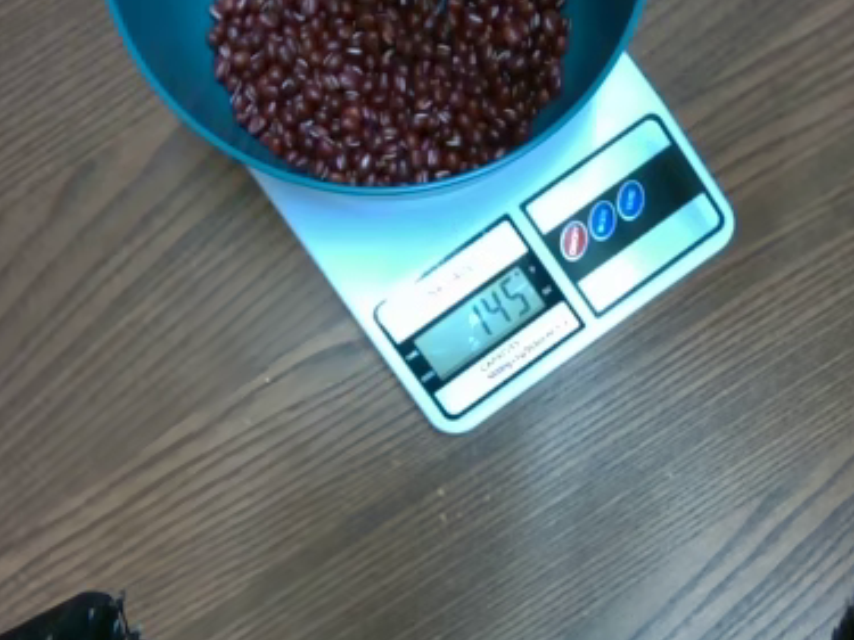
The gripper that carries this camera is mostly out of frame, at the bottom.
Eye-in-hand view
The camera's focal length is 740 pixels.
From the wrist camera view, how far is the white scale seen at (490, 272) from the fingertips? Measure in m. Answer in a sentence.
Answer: The Euclidean distance from the gripper fingertips to the white scale seen at (490, 272) is 0.219 m.
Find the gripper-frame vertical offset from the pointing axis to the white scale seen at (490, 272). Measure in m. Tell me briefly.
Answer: Move 0.022 m down.
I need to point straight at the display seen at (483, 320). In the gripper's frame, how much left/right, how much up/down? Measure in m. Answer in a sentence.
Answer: It's 0.003 m left and 0.040 m down in the gripper's frame.
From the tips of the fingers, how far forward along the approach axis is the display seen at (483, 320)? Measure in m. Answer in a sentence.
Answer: Projected onto the approach axis, the distance from the fingertips to the display seen at (483, 320) comes to 0.211 m.
